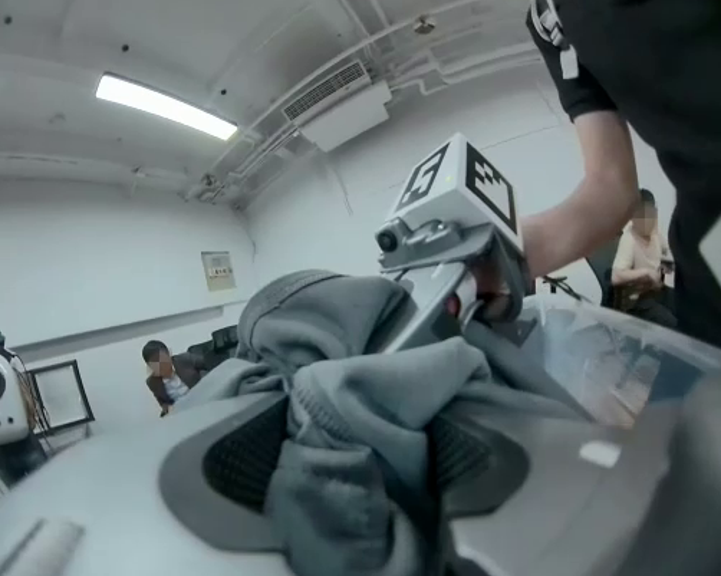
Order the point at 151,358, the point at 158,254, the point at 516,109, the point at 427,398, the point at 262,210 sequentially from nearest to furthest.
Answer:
the point at 427,398 → the point at 151,358 → the point at 516,109 → the point at 158,254 → the point at 262,210

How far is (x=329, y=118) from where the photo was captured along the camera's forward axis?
1.82 metres

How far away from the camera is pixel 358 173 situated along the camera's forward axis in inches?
96.12

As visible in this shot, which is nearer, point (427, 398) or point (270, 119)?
point (427, 398)

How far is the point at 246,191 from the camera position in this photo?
292.5 cm

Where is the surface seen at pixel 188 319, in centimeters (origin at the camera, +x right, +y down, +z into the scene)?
(-207.4, 39.9, 217.1)

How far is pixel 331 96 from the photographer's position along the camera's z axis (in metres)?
1.59

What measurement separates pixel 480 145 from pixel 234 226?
3507 mm

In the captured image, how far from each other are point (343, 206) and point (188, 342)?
8.326 ft

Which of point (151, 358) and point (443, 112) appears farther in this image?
point (443, 112)

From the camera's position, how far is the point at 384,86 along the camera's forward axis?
1.57 m

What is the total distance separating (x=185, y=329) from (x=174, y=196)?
1.78 meters

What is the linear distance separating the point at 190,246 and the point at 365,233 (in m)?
2.28

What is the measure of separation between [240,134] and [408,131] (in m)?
1.84

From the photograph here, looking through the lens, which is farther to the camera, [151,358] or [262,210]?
[262,210]

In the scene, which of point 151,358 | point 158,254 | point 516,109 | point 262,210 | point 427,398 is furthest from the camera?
point 262,210

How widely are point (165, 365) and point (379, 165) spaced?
2.86 metres

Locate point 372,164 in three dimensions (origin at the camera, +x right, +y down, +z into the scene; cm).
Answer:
(15.8, -147.2, 236.2)

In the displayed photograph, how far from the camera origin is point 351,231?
257.6 cm

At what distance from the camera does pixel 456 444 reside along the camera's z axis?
0.261 ft

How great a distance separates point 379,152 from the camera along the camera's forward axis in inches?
90.89

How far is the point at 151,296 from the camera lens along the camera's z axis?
179.0cm

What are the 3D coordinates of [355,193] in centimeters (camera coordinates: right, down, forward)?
(-5.3, -115.5, 249.3)
